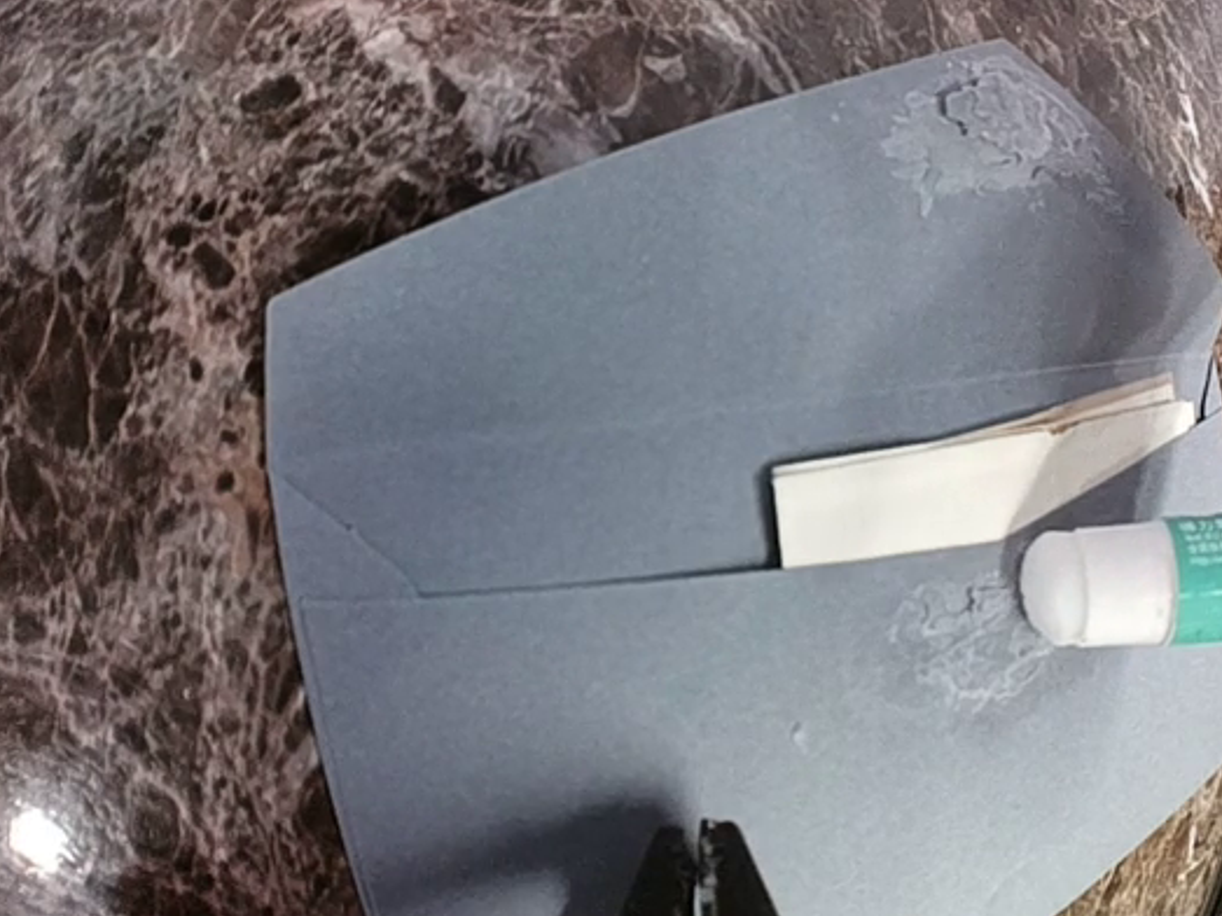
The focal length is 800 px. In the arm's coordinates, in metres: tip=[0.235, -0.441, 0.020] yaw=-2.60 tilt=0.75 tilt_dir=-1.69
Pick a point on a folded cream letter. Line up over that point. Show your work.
Folded cream letter: at (980, 489)
Going straight down, the gripper lands at: (680, 844)
Error right in the image ≈ 0.056 m
Error up in the image ≈ 0.048 m
Image right, in the arm's axes = (cos(yaw), sin(yaw)) = (cos(-2.60), sin(-2.60)) = (-0.857, -0.516)
Image up, in the arm's axes = (-sin(yaw), cos(yaw)) = (0.516, -0.857)
Move = error right × image right + error up × image up = 0.056 × (-0.857, -0.516) + 0.048 × (0.516, -0.857) = (-0.023, -0.070) m
Target = tip + move = (0.235, -0.441) + (-0.023, -0.070) = (0.212, -0.511) m
Distance to move = √((-0.023)² + (-0.070)²) = 0.074 m
Lined up to begin with (within 0.02 m)? 0.074 ≥ 0.02, so no
